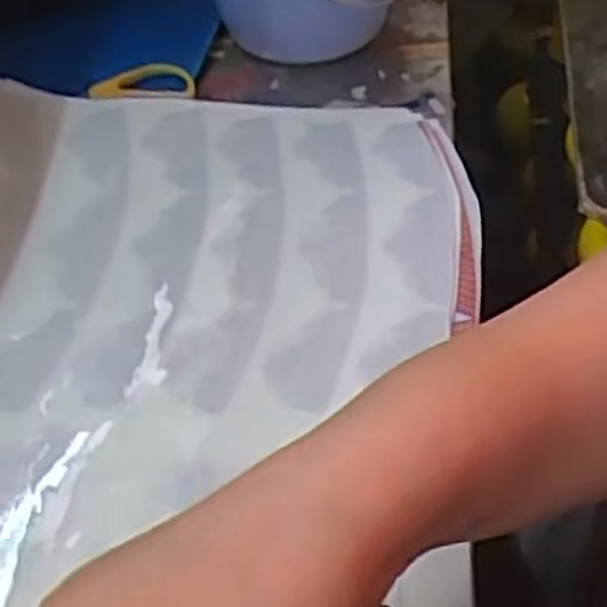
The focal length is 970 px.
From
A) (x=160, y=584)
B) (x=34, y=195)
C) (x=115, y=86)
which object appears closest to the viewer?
(x=160, y=584)

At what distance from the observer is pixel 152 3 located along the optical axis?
2.284ft

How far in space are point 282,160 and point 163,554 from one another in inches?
13.07

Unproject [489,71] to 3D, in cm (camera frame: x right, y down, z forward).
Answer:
(23.0, -28.7, 117.0)

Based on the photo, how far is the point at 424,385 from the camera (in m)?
0.272

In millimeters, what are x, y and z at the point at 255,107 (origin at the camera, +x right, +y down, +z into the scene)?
(-28, -117, 573)

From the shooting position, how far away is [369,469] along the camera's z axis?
250mm

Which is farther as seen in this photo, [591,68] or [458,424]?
[591,68]

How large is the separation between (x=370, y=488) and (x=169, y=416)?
19.9cm

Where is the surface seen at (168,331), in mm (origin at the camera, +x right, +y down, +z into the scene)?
(-62, 13, 457)

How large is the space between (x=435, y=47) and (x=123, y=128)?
21.2cm

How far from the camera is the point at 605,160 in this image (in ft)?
2.125

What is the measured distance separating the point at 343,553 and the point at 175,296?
25.6cm

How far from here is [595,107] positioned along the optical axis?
2.229 feet

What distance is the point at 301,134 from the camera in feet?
1.834

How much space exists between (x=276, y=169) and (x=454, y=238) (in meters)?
0.110

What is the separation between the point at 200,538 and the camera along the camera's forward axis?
24.2 centimetres

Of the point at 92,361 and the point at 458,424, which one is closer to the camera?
the point at 458,424

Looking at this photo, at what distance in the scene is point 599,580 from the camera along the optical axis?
358 mm

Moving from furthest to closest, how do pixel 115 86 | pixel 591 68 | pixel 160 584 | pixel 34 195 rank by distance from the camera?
1. pixel 591 68
2. pixel 115 86
3. pixel 34 195
4. pixel 160 584

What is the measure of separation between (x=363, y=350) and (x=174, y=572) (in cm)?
22.3

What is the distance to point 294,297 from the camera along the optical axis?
476 mm

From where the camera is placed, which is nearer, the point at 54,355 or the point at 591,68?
the point at 54,355
